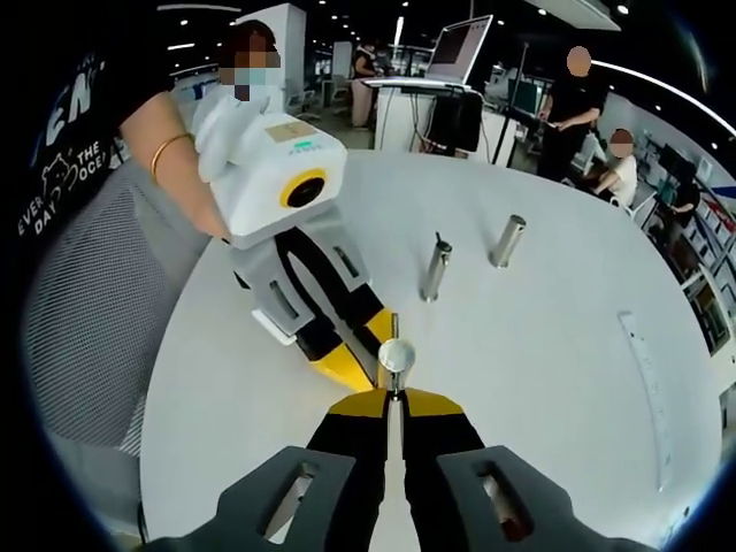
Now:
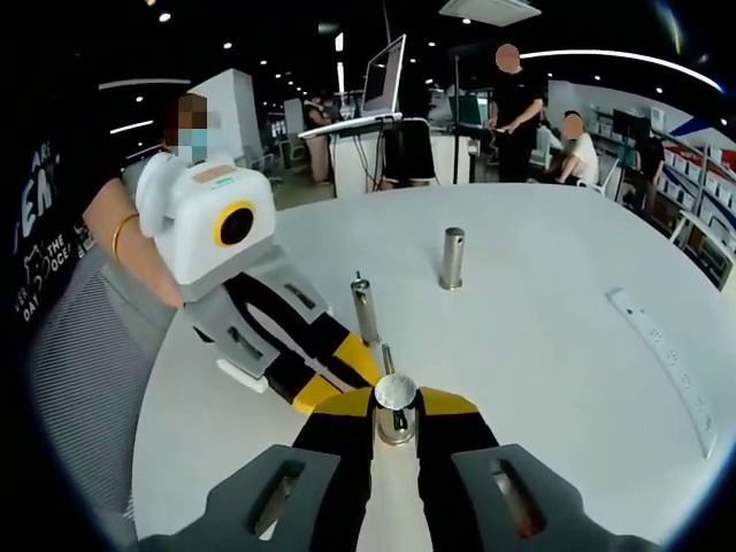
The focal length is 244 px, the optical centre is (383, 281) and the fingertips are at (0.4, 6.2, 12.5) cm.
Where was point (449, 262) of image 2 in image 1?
[504, 244]
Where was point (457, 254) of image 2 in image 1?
[513, 239]
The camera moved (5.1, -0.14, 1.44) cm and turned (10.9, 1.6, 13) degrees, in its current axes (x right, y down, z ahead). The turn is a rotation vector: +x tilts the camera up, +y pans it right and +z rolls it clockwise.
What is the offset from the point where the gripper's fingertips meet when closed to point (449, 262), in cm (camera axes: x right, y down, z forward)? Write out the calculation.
In image 1: (504, 244)
Lens distortion: too large to triangulate
Depth ≈ 23.8 cm
Right of the camera ≈ 6.6 cm
Down from the camera ≈ -1.9 cm
From the fingertips = (right, down, depth) − fingertips = (6.6, -1.9, 23.8) − (0.4, 6.2, 12.5) = (6.2, -8.1, 11.3) cm
If I closed now, would that point be between the fingertips? no
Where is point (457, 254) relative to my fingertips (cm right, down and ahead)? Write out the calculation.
In image 1: (513, 239)
Lens distortion: too large to triangulate
Depth ≈ 22.9 cm
Right of the camera ≈ 7.2 cm
Down from the camera ≈ -2.6 cm
From the fingertips = (right, down, depth) − fingertips = (7.2, -2.6, 22.9) − (0.4, 6.2, 12.5) = (6.8, -8.8, 10.4) cm
If I closed now, would that point be between the fingertips? no
